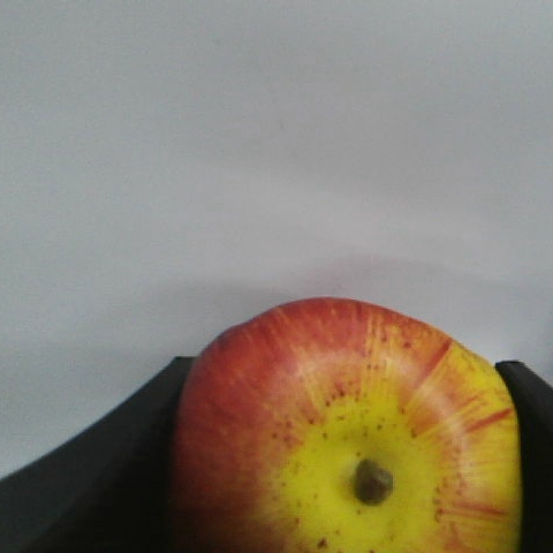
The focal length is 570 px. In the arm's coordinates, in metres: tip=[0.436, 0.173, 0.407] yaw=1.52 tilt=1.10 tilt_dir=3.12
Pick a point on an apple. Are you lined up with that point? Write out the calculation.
Apple: at (353, 438)
Where the gripper would land if lowered vertically: (352, 402)
Error right in the image ~ 0.000 m
Error up in the image ~ -0.017 m
Image right, in the arm's axes = (cos(yaw), sin(yaw)) = (cos(1.52), sin(1.52)) = (0.051, 0.999)
Image up, in the arm's axes = (-sin(yaw), cos(yaw)) = (-0.999, 0.051)
Move = error right * image right + error up * image up = 0.000 * (0.051, 0.999) + (-0.017) * (-0.999, 0.051) = (0.017, -0.001) m
Goal = tip + move = (0.436, 0.173) + (0.017, -0.001) = (0.453, 0.172) m
Distance to move = sqrt(0.017**2 + (-0.001)**2) = 0.017 m
Lined up (within 0.02 m)? 0.017 < 0.02, so yes
